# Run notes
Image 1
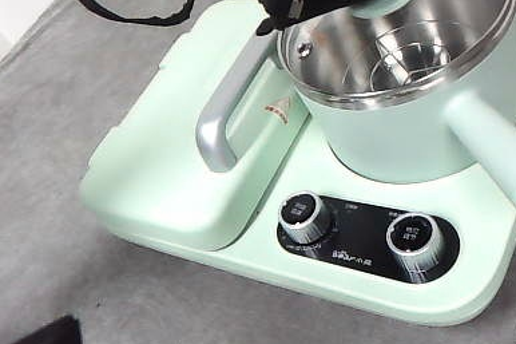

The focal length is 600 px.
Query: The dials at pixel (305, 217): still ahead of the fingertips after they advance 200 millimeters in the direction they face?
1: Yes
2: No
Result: 1
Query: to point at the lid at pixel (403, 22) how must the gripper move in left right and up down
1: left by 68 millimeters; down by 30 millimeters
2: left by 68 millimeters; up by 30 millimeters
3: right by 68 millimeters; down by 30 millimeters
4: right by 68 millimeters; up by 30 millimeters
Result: 4
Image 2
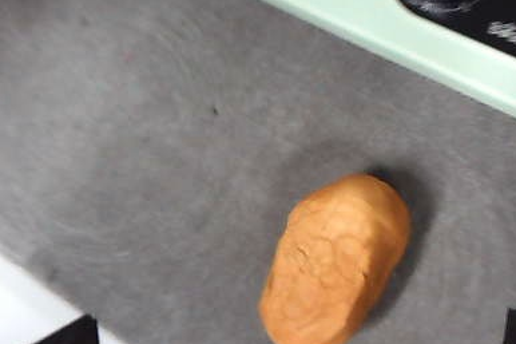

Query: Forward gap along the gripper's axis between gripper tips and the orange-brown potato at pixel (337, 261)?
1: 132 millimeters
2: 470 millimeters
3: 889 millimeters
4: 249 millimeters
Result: 1
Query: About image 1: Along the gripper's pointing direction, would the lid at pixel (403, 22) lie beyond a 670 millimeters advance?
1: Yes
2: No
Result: 2
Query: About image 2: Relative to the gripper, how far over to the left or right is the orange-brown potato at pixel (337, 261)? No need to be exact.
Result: Right by 16 millimeters
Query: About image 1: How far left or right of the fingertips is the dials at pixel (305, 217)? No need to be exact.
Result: Right by 4 millimeters
